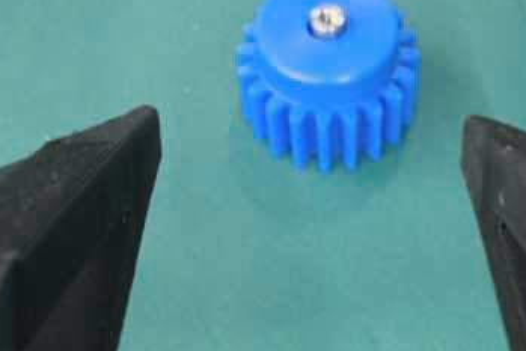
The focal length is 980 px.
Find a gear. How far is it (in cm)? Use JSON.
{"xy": [327, 56], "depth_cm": 32.4}
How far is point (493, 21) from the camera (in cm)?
38.8
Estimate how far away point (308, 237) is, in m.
0.34
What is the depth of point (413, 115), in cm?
35.5
